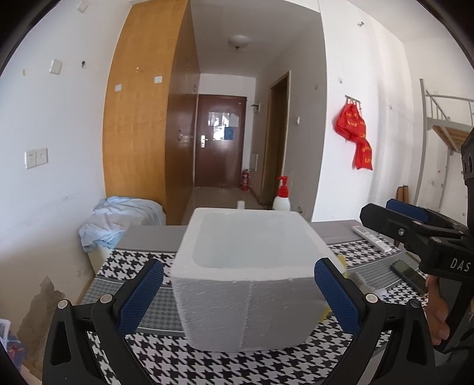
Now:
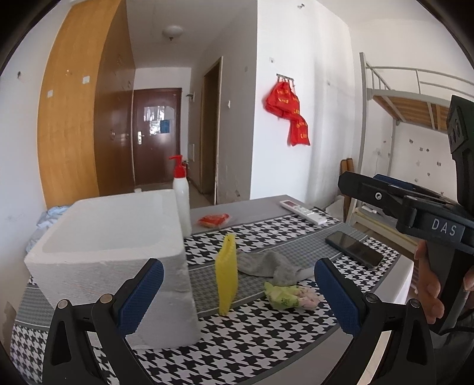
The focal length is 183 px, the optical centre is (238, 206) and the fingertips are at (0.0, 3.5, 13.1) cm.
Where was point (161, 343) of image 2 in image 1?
[269, 345]
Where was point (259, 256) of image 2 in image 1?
[344, 275]
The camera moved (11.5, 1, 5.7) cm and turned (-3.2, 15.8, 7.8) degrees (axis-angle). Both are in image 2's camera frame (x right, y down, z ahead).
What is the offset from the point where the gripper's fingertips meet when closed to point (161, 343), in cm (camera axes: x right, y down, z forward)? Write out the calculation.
Same point in image 1: (269, 345)
Lens distortion: too large to triangulate
Depth ≈ 16.5 cm
Right of the camera ≈ -9.6 cm
Down from the camera ≈ 17.3 cm
From the fingertips = (right, down, depth) - fingertips = (-9.6, 17.3, 16.5) - (0.0, 3.5, 13.1) = (-9.6, 13.8, 3.4) cm
If I closed now, would that point be between the fingertips? no
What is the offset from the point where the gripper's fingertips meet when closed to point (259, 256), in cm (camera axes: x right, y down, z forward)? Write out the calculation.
Same point in image 1: (344, 275)
Lens distortion: too large to triangulate
Depth ≈ 36.3 cm
Right of the camera ≈ 4.3 cm
Down from the camera ≈ 10.4 cm
From the fingertips = (right, down, depth) - fingertips = (4.3, 10.4, 36.3) - (0.0, 3.5, 13.1) = (4.3, 6.9, 23.2) cm
If I closed now, would that point be between the fingertips? no
